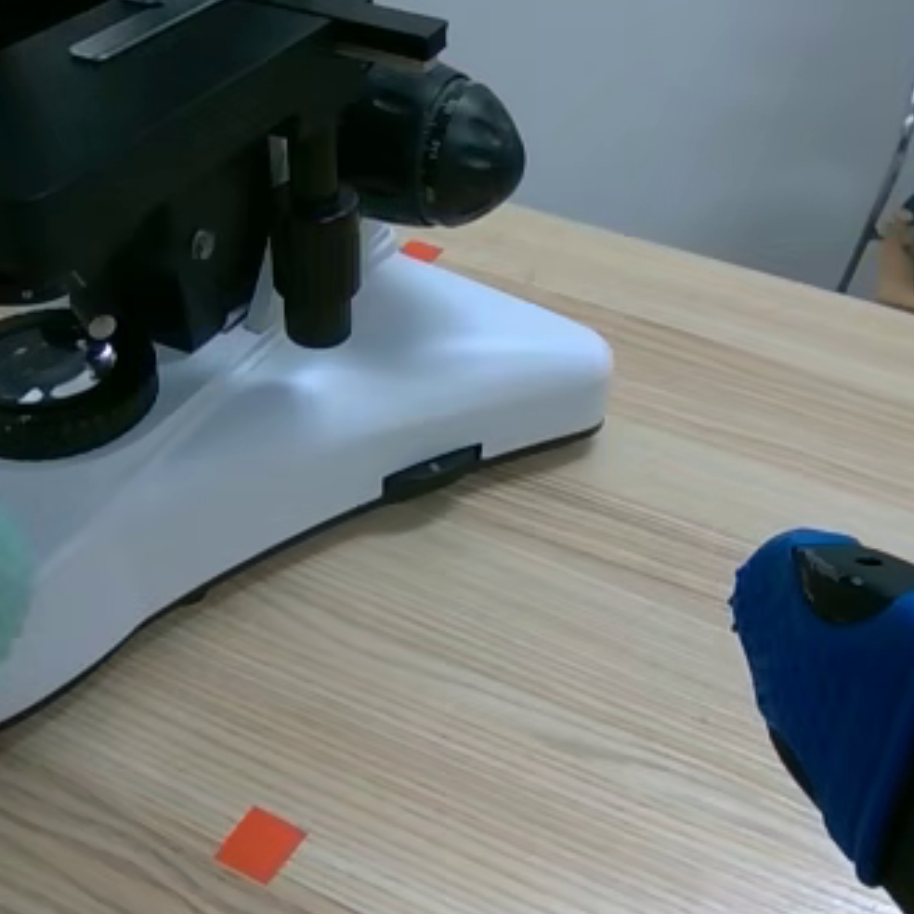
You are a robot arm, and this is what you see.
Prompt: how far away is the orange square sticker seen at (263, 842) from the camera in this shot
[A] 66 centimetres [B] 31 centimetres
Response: [B] 31 centimetres

